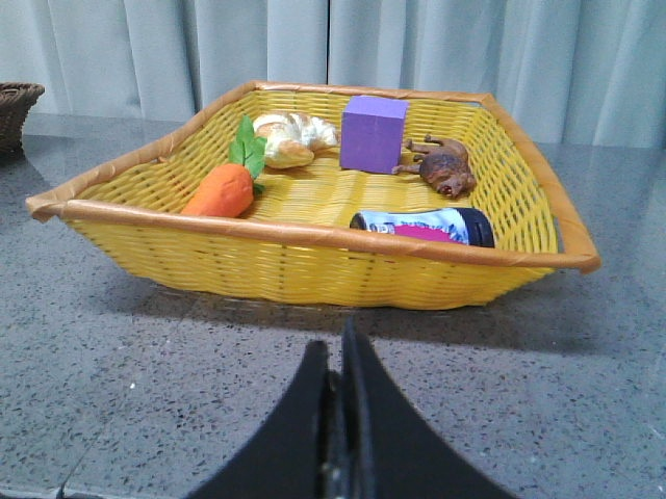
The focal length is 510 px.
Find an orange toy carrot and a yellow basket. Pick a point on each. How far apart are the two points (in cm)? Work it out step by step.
Orange toy carrot: pixel (225, 192), depth ≈ 38.5 cm
Yellow basket: pixel (292, 250), depth ≈ 25.7 cm
Gap in the image plane ≈ 7.2 cm
Depth gap = 38.5 - 25.7 = 12.8 cm
Straight-line distance = √(gap in the image plane² + depth gap²) = √(7.2² + 12.8²) = 14.7 cm
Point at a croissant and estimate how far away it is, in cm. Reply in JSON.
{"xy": [295, 134], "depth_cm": 50.6}
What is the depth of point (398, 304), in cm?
29.3
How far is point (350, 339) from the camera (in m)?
0.11
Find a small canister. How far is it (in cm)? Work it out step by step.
Pixel: (463, 226)
Opposite edges: (358, 213), (492, 229)
Size in the image = √((492 - 358)² + (229 - 213)²) = 135 px
Real size ≈ 7.8 cm
Distance = focal length · real size / size in the image = 510 · 7.8 / 135 = 29.5 cm
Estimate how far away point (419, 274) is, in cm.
26.3
